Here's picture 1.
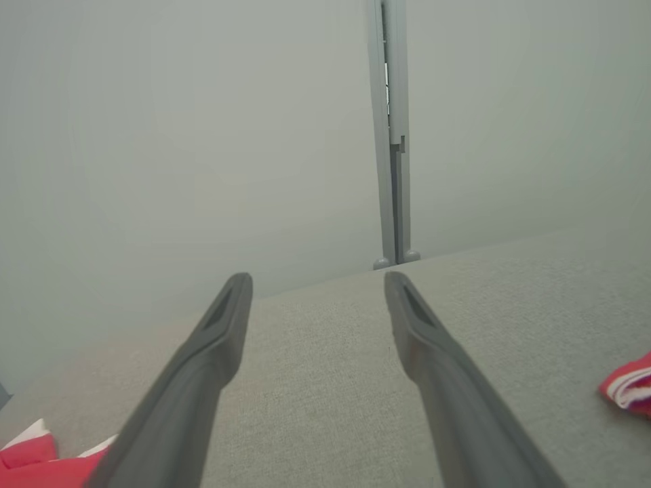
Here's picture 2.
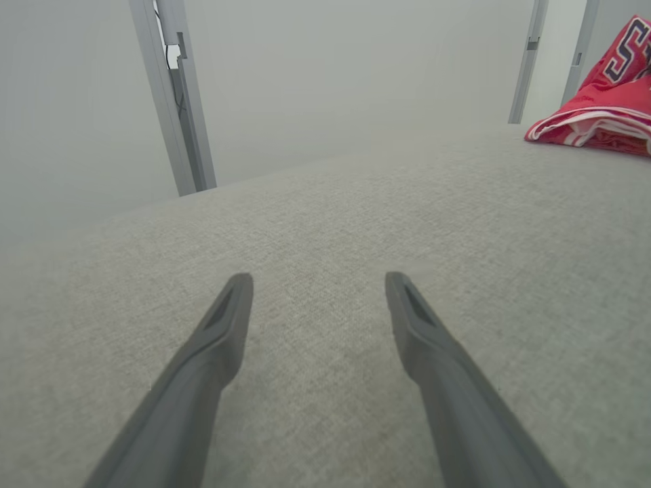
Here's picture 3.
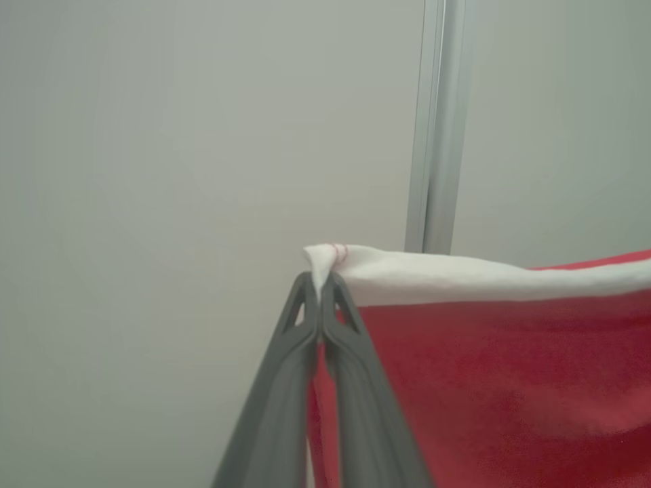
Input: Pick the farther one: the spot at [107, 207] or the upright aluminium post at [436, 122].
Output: the upright aluminium post at [436, 122]
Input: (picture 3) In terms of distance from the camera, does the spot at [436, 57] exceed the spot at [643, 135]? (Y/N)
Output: N
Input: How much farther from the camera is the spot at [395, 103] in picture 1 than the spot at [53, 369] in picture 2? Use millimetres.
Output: 541 mm
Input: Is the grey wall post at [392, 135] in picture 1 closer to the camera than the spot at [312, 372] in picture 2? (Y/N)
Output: N
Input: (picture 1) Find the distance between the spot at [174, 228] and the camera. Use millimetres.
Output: 668 mm
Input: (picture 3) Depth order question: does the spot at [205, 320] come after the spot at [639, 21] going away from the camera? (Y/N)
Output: N
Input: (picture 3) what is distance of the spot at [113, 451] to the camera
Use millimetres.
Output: 365 mm
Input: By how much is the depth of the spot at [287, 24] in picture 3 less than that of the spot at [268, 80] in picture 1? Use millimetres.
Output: 250 mm
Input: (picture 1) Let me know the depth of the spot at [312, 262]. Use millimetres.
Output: 754 mm
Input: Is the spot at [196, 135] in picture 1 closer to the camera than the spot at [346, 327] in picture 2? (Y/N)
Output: N
